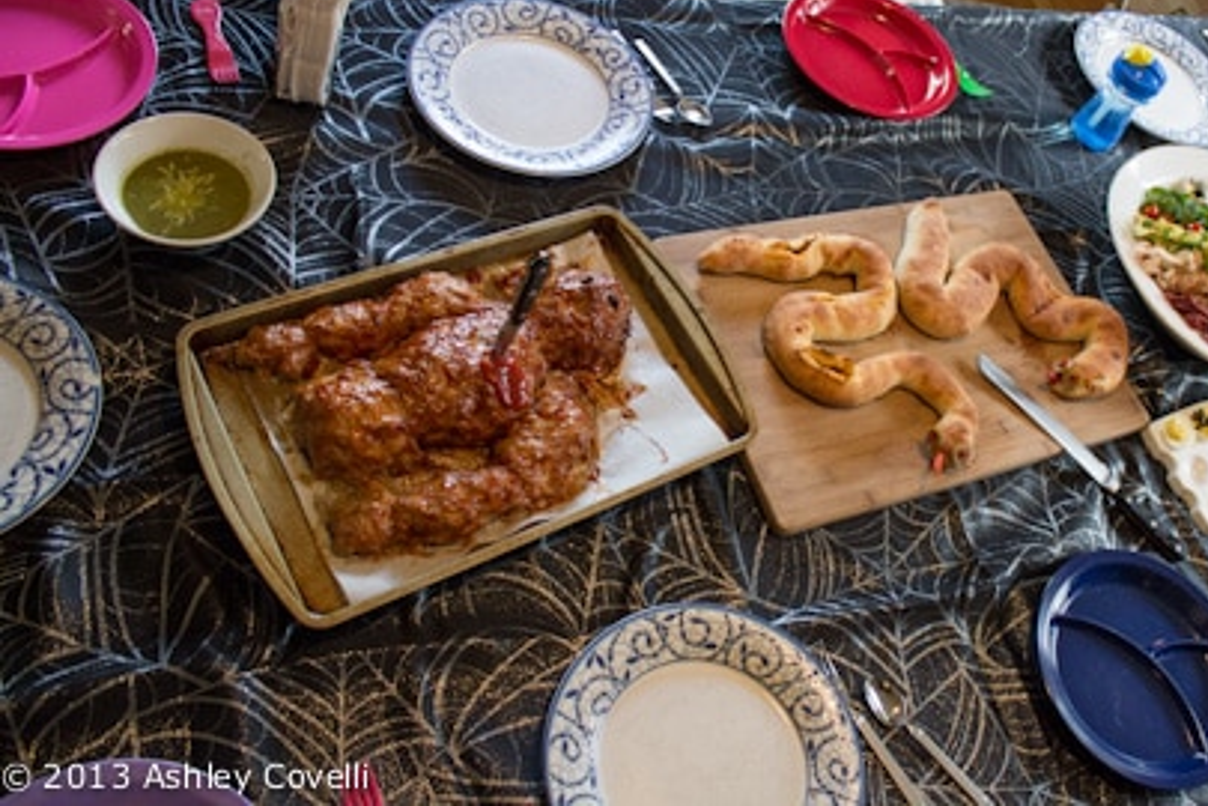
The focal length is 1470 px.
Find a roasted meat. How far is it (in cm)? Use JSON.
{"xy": [445, 404], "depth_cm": 110.7}
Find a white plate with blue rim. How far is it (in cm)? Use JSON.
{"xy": [529, 85], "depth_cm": 139.1}
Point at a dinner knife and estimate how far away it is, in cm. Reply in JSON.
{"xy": [1081, 458], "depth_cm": 132.1}
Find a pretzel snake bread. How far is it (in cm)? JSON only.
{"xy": [845, 326], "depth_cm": 131.3}
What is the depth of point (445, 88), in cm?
135.1
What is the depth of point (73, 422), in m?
1.058
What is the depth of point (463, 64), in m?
1.382
